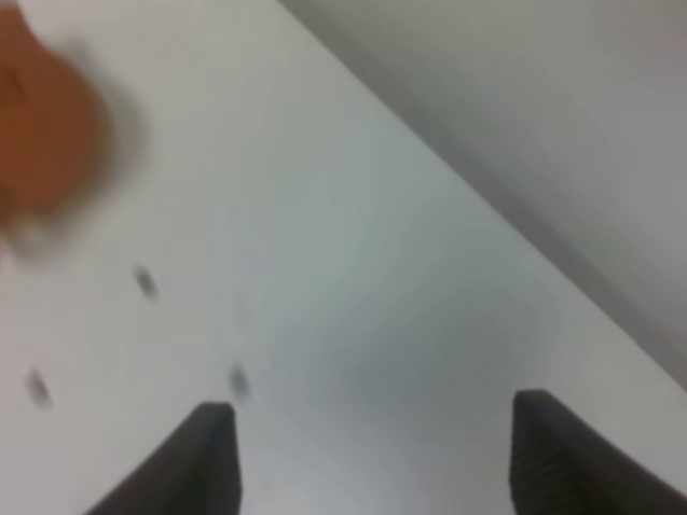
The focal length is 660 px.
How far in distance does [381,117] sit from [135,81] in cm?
14.4

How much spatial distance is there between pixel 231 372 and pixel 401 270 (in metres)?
0.12

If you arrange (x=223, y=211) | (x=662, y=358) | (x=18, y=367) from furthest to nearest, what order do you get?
(x=662, y=358) > (x=223, y=211) > (x=18, y=367)

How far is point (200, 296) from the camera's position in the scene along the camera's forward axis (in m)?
0.34

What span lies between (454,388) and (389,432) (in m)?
0.05

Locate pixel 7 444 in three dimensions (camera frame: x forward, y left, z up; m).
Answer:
(0.290, 0.147, -0.082)

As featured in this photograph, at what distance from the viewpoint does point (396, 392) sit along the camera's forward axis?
0.37 m

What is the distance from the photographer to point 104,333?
0.32 metres

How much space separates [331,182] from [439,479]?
181 millimetres

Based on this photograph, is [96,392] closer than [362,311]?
Yes

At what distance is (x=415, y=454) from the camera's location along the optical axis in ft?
1.21

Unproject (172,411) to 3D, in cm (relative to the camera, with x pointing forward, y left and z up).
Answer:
(32.1, 8.3, -7.5)

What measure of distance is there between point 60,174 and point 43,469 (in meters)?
0.13

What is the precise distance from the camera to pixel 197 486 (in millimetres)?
90

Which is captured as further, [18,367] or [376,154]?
[376,154]

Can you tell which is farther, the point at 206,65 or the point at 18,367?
the point at 206,65

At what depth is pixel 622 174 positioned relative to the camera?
0.41m

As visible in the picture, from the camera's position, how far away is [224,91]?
0.38 m

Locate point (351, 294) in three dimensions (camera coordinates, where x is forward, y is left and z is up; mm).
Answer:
(377, -4, -21)

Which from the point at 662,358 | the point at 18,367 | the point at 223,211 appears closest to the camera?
the point at 18,367

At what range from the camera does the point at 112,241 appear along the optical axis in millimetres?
330

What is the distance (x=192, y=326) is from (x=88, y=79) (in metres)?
0.14

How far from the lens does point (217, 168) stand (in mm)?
362
